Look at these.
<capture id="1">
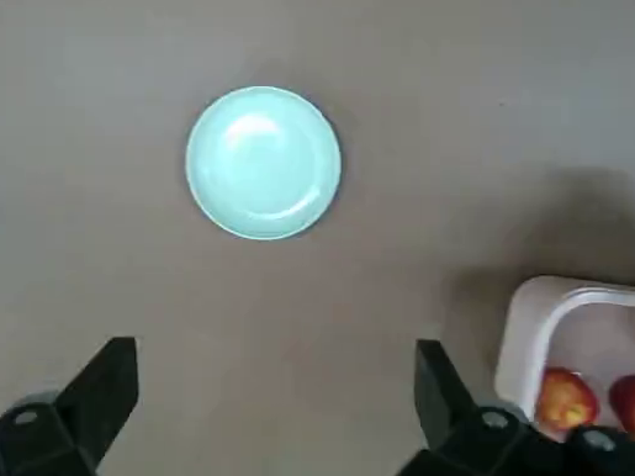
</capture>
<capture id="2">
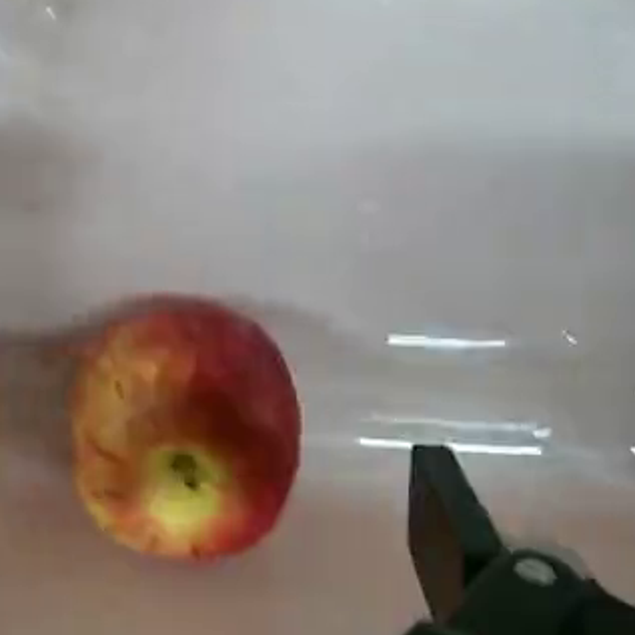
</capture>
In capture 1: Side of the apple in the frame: right.
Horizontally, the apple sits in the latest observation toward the left.
